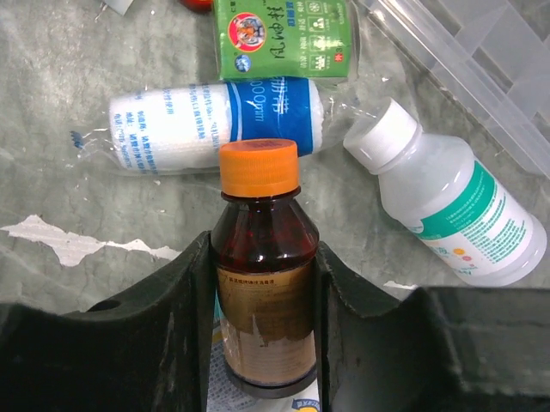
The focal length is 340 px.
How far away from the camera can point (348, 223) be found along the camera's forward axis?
17.7 cm

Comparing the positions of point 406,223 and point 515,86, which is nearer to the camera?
point 406,223

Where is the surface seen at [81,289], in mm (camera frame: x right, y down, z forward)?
(-91, 39, 152)

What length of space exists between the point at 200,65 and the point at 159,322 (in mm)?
118

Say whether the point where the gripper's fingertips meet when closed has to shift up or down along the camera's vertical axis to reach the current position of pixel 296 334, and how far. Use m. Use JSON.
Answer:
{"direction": "down", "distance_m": 0.032}

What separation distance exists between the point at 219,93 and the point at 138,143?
0.035 meters

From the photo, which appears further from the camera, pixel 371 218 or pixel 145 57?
pixel 371 218

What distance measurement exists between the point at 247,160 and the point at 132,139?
1.76 inches

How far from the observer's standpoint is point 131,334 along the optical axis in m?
0.060

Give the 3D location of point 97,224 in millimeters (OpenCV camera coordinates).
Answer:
(-82, 9, 150)

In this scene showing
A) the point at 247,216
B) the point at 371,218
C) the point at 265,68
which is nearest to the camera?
the point at 247,216

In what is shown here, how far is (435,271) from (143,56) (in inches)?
7.36

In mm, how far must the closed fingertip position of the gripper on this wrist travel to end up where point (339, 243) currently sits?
44

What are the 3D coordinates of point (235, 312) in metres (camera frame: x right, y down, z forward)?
(-0.017, 0.039, 0.122)

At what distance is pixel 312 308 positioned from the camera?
12.7 cm

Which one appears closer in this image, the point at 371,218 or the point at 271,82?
the point at 271,82

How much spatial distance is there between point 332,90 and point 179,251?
0.108 metres

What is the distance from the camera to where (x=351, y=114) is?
0.170 m

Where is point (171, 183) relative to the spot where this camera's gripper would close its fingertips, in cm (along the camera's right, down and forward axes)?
(-4.7, -2.6, 0.6)

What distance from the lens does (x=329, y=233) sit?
17.5 cm

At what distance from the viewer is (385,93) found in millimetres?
172

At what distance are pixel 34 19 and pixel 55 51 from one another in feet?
0.045

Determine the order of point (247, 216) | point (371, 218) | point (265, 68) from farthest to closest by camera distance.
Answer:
point (371, 218) → point (265, 68) → point (247, 216)

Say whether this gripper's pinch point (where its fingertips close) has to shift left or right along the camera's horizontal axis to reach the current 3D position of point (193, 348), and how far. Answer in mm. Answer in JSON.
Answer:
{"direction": "left", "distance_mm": 24}

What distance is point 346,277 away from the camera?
9.6cm

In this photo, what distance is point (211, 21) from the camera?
150 mm

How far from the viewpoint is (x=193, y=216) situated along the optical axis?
6.27 inches
